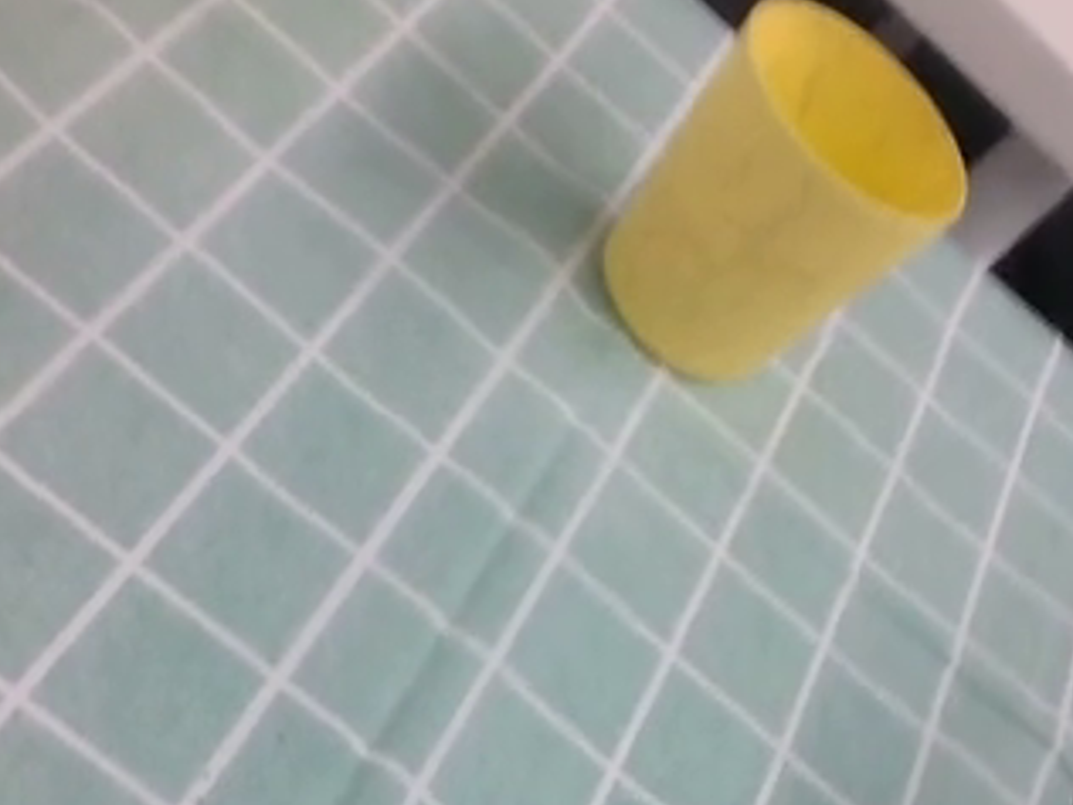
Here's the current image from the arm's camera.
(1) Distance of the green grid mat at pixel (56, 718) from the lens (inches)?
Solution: Maybe 16.0 inches.
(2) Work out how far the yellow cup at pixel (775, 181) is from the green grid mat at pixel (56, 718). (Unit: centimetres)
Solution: 24.3 centimetres
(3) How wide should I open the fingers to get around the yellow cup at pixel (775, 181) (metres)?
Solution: Somewhere near 0.070 metres.
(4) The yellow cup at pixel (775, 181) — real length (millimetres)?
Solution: Around 105 millimetres long.
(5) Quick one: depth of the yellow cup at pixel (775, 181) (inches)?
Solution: 21.0 inches from the camera.
